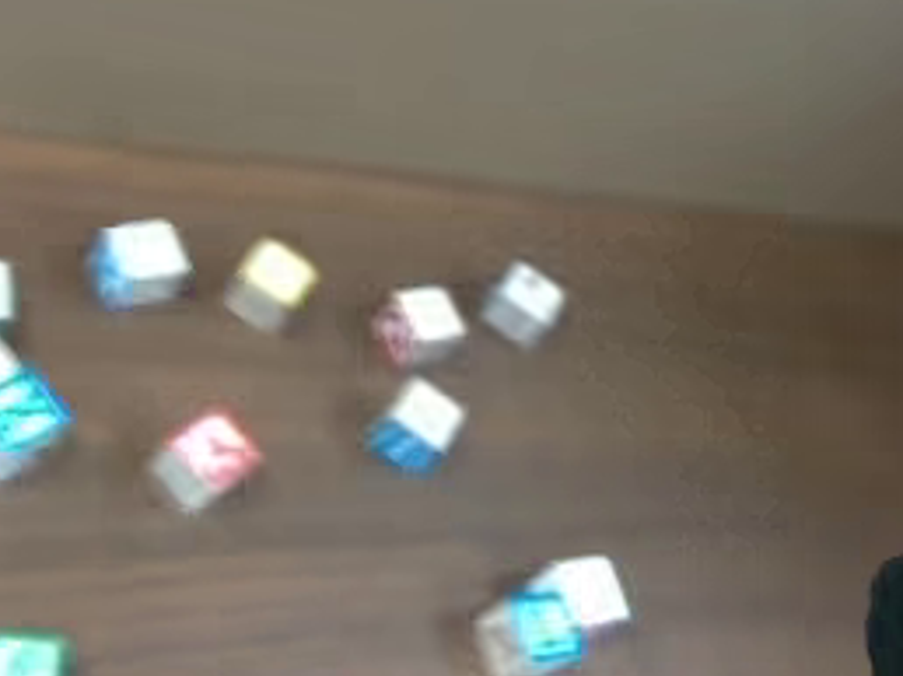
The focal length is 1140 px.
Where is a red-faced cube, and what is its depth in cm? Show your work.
Position in the image: (204, 460)
Edge pixels: (167, 488), (244, 434)
Size in the image = sqrt((244 - 167)^2 + (488 - 434)^2) = 94 px
Physical size ≈ 4.2 cm
Depth = focal length * physical size / size in the image = 1140 * 4.2 / 94 = 50.9 cm
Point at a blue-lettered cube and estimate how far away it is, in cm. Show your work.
Position in the image: (414, 432)
Edge pixels: (391, 465), (444, 395)
Size in the image = sqrt((444 - 391)^2 + (465 - 395)^2) = 88 px
Physical size ≈ 4.3 cm
Depth = focal length * physical size / size in the image = 1140 * 4.3 / 88 = 55.7 cm
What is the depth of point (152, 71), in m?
0.582
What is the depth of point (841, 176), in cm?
82.4
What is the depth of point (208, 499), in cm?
50.8
